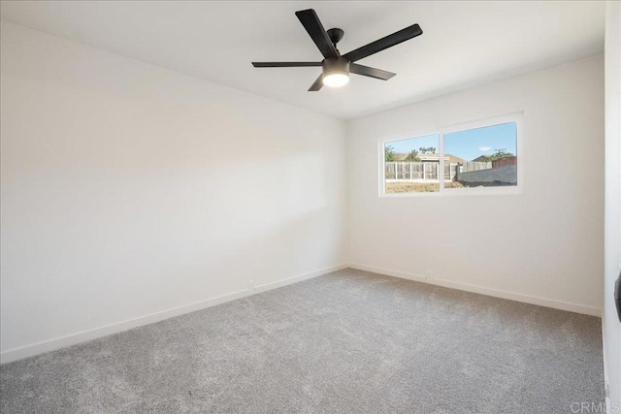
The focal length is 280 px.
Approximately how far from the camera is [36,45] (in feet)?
7.35

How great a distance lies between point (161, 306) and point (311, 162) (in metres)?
2.77

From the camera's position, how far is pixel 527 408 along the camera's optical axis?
62.5 inches

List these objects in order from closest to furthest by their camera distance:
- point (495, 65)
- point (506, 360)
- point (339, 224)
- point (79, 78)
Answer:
point (506, 360), point (79, 78), point (495, 65), point (339, 224)

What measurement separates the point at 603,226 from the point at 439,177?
67.1 inches

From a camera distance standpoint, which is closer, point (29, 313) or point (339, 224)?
point (29, 313)

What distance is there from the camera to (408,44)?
8.10ft

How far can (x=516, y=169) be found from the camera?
3213mm

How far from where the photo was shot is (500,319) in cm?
272

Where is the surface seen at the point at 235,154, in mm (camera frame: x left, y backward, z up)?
(933, -3451, 650)

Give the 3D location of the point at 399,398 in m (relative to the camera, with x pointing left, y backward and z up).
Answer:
(-0.54, -1.68, -1.16)

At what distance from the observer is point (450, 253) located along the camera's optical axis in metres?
3.71

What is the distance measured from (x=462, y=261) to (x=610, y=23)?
110 inches

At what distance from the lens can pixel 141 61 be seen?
2.75 metres

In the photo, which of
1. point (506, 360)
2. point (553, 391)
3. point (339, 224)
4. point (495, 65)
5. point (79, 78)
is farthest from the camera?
point (339, 224)

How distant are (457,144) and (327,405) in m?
3.46

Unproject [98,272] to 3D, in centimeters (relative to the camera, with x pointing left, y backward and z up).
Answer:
(192, -251, -60)

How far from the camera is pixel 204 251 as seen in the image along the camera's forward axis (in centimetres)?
319

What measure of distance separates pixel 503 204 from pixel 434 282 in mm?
1362

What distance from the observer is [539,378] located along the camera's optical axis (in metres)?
1.84

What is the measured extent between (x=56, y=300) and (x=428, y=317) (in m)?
3.37

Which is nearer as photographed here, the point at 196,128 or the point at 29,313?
the point at 29,313
